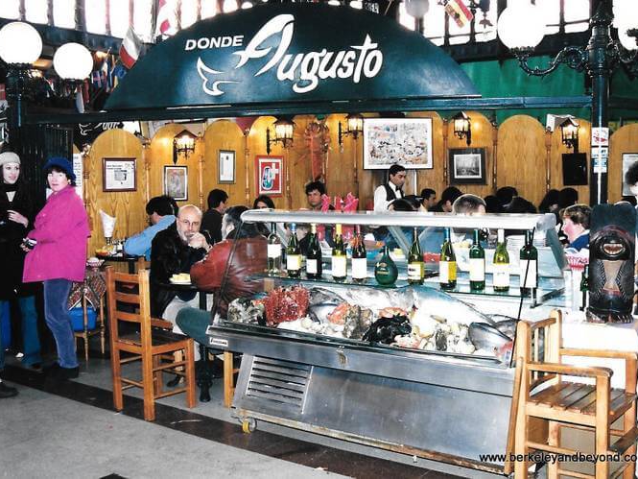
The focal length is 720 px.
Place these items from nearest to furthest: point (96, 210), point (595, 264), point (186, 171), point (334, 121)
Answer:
1. point (595, 264)
2. point (96, 210)
3. point (186, 171)
4. point (334, 121)

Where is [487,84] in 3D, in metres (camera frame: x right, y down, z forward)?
(4.01, -3.67, 17.17)

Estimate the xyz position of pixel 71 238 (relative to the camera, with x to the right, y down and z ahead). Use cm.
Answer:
(-215, -1, 620)

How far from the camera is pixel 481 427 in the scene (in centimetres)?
385

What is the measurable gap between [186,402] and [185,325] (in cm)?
58

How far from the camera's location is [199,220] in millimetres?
5813

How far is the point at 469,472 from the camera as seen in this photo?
4.16 metres

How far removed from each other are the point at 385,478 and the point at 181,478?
1.15 metres

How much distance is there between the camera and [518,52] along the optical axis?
19.0 feet

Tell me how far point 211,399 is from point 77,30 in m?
10.9

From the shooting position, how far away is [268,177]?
43.0ft

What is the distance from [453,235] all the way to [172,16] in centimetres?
663

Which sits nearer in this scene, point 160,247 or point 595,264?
point 595,264

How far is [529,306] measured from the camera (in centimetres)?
397

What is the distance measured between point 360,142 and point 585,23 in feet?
19.8

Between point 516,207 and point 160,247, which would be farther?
point 516,207

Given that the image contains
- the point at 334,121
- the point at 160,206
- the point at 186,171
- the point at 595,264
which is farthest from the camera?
the point at 334,121

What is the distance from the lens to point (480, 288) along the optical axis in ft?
13.9

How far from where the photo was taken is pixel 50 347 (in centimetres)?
728

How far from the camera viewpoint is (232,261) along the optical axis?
4.85 meters

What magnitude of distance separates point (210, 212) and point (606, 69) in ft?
17.3

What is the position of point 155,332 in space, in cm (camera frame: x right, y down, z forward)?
(-124, 71, 544)

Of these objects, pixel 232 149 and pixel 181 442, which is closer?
pixel 181 442
